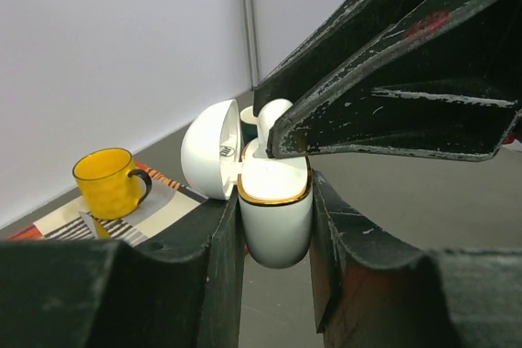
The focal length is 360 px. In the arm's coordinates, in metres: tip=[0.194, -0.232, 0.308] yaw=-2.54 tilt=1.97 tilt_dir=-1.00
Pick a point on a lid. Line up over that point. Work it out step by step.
Lid: pixel (212, 139)
Spot straight below the gripper: (277, 179)
Offset right in the picture ≈ -0.015 m
Offset up in the picture ≈ -0.036 m, ignoring height (the point only appears above the landing spot because of the viewpoint)
Picture right, in the arm's axes = (cos(yaw), sin(yaw)) = (cos(-2.54), sin(-2.54)) = (-0.824, -0.566)
Picture up, in the arm's axes = (-sin(yaw), cos(yaw)) = (0.566, -0.824)
Move = offset right × picture right + offset up × picture up = -0.015 × (-0.824, -0.566) + (-0.036) × (0.566, -0.824) = (-0.008, 0.038) m
Goal = tip + move = (0.194, -0.232) + (-0.008, 0.038) = (0.186, -0.194) m
Distance to move = √((-0.008)² + 0.038²) = 0.039 m
Lined up to begin with (within 0.02 m)? 0.039 ≥ 0.02, so no
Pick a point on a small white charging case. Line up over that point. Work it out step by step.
Small white charging case: pixel (275, 197)
Spot straight below the gripper: (277, 179)
Offset right in the picture ≈ 0.001 m
Offset up in the picture ≈ -0.042 m
Picture right, in the arm's axes = (cos(yaw), sin(yaw)) = (cos(-2.54), sin(-2.54)) = (-0.824, -0.566)
Picture up, in the arm's axes = (-sin(yaw), cos(yaw)) = (0.566, -0.824)
Move = offset right × picture right + offset up × picture up = 0.001 × (-0.824, -0.566) + (-0.042) × (0.566, -0.824) = (-0.025, 0.034) m
Goal = tip + move = (0.194, -0.232) + (-0.025, 0.034) = (0.169, -0.198) m
Distance to move = √((-0.025)² + 0.034²) = 0.042 m
Lined up to begin with (within 0.02 m)? 0.042 ≥ 0.02, so no
